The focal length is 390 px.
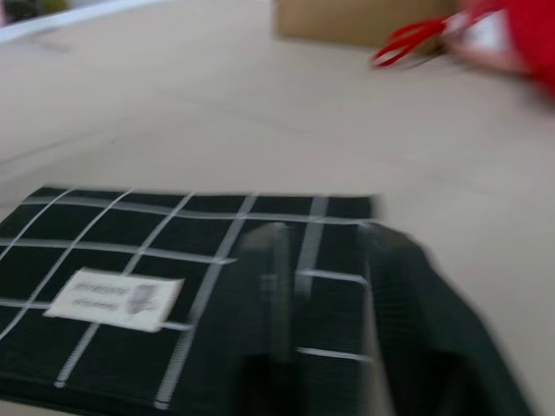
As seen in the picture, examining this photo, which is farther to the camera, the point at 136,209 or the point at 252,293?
the point at 136,209

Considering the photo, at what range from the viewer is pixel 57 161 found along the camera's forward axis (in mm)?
279

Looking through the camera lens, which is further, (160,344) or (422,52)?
(422,52)

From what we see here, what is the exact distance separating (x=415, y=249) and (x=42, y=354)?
142mm

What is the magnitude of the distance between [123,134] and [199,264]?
7.27 inches

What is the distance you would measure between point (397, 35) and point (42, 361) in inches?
16.94

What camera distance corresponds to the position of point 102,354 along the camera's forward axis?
5.73 inches

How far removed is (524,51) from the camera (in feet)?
1.085

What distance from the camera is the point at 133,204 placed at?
0.218 m

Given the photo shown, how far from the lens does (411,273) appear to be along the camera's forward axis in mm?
72

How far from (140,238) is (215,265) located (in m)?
0.044

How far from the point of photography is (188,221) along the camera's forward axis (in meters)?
0.204

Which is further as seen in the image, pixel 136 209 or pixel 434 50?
pixel 434 50

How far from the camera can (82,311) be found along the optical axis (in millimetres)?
160

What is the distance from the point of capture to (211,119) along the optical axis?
1.086ft

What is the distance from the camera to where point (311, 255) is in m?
0.183

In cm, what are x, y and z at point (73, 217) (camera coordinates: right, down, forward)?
(-11.0, 0.5, 21.0)

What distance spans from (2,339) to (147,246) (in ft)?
0.216

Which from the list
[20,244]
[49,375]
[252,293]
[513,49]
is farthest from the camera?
[513,49]

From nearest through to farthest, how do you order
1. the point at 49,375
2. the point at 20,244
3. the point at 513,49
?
the point at 49,375 → the point at 20,244 → the point at 513,49

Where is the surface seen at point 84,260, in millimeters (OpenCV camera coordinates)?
(-91, 24, 184)

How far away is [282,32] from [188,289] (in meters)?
0.443

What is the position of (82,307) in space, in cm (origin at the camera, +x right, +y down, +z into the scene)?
(-8.1, 4.1, 16.2)
